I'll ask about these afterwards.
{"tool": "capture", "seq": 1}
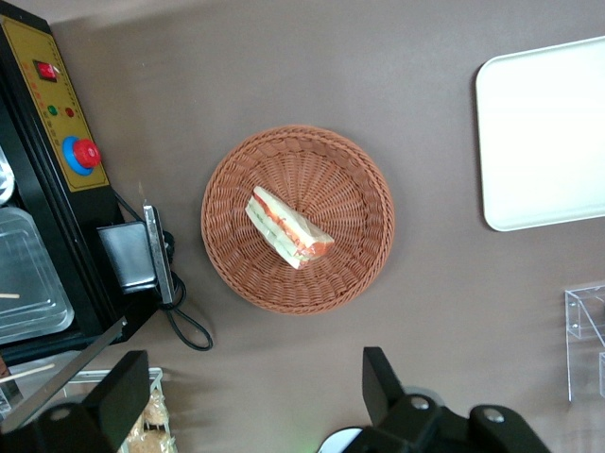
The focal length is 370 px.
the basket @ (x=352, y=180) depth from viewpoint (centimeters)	58.1
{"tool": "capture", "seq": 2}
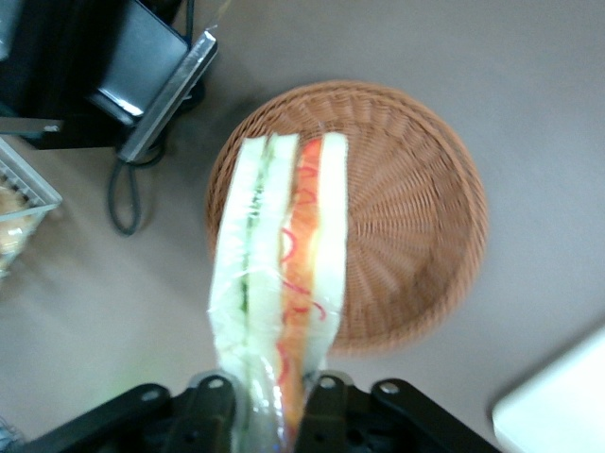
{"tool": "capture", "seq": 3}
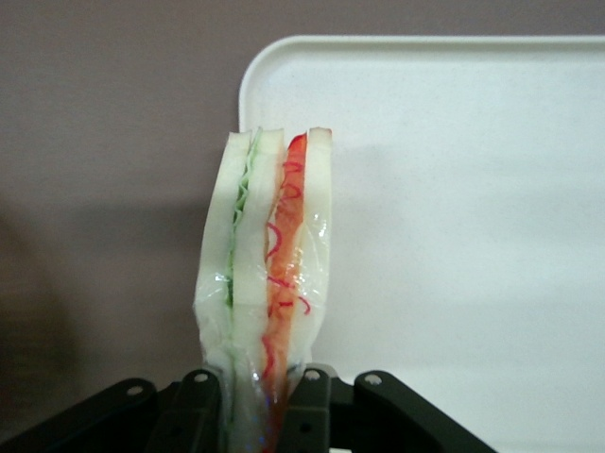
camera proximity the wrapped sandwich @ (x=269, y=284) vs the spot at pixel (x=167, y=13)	wrapped sandwich @ (x=269, y=284)
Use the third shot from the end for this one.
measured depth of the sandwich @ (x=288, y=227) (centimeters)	52.0
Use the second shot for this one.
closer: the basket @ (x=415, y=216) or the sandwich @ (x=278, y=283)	sandwich
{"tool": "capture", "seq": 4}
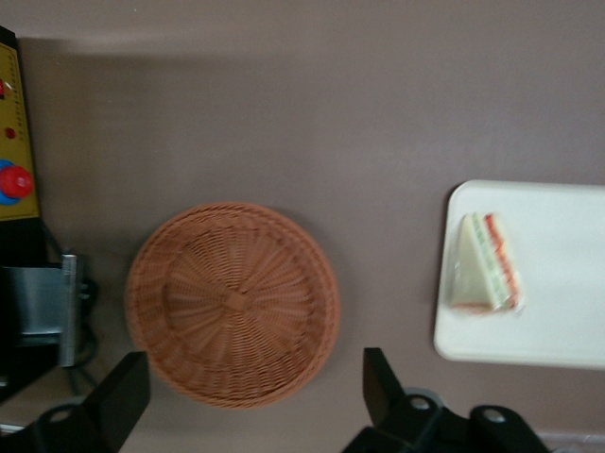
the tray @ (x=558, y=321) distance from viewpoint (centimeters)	54.2
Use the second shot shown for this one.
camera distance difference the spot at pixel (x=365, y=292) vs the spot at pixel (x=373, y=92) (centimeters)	9.1
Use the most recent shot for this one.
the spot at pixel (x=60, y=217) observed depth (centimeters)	53.8
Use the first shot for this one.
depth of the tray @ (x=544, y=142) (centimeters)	56.1
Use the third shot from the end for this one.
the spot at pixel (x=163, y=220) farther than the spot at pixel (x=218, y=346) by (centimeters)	35.1
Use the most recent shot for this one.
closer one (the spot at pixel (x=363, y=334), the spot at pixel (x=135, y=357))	spot at pixel (x=135, y=357)
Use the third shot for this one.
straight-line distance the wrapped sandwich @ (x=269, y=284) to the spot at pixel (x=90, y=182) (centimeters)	16.4
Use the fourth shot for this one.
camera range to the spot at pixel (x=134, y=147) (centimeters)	52.3
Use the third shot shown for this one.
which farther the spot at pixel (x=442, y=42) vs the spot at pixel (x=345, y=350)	spot at pixel (x=345, y=350)
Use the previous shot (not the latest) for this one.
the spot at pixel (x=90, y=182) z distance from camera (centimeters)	22.4
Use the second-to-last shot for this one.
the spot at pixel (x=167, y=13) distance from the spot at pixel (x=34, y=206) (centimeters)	14.3
